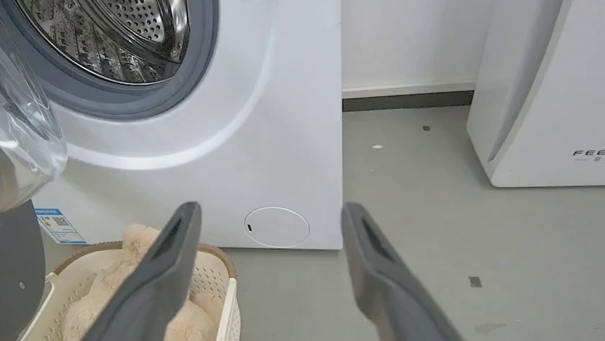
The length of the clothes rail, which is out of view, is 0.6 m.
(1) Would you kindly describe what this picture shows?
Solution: A gripper's two fingers are in front of a front-loading washing machine with its door open, with a basket holding a fluffy item on the grey floor and another white object to the right.
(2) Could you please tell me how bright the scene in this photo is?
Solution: Fairly bright and evenly lit
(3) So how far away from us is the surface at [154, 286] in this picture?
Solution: 7.5 cm
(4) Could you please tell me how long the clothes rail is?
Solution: The clothes rail is 0.6 m long.
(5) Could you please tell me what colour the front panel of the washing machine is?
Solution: The front panel of the washing machine is white.
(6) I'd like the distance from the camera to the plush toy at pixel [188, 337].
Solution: 44.6 cm
